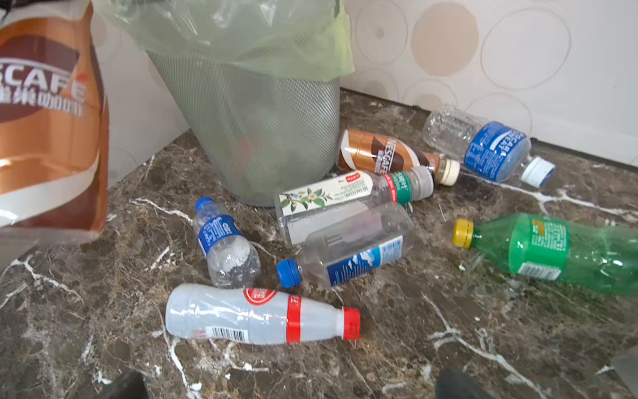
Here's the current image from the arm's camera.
Measure pixel (385, 352) to pixel (449, 290), straight line.
[1] 7 in [2] 4 in [3] 27 in [4] 14 in
2
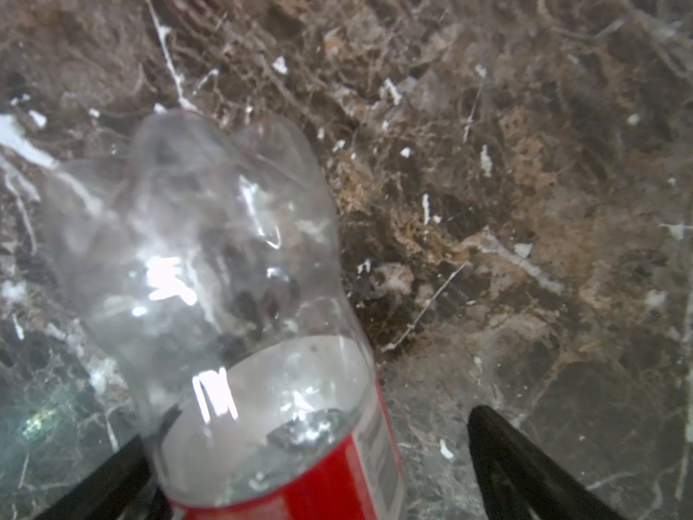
Measure pixel (454, 203) to pixel (4, 205), straight line.
[1] 6 in [2] 3 in
1
